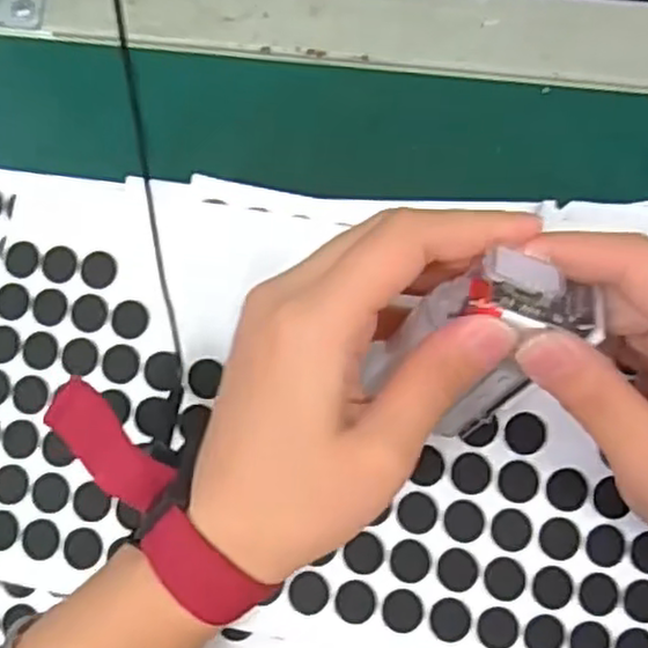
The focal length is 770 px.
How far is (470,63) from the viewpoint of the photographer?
1.089 ft

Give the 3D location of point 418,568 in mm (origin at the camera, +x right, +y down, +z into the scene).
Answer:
(33, 86, 267)

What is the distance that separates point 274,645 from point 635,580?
131mm

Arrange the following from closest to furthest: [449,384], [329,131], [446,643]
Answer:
1. [449,384]
2. [446,643]
3. [329,131]

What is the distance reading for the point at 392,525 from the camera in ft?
0.891

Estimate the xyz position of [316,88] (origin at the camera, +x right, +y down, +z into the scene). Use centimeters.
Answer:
(-0.3, -9.8, 32.8)

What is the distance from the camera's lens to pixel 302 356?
192mm

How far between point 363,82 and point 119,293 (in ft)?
0.441

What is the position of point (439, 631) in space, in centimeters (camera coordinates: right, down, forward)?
(4.0, 10.7, 26.4)

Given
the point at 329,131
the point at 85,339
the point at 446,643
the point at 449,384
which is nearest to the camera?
the point at 449,384

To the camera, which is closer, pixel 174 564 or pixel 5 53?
pixel 174 564

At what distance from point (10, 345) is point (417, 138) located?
0.183 m

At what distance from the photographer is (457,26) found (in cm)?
33.4

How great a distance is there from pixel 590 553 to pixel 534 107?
0.596 feet

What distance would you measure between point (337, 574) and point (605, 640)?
97 mm

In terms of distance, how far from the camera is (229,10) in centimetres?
33.8

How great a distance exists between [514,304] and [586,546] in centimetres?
11.0

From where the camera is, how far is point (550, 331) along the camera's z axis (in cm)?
20.8

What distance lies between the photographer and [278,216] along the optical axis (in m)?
0.298

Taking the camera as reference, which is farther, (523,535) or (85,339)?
(85,339)

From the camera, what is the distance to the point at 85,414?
22.7 cm

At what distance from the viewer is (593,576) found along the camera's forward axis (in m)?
0.266

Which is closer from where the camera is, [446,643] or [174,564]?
[174,564]
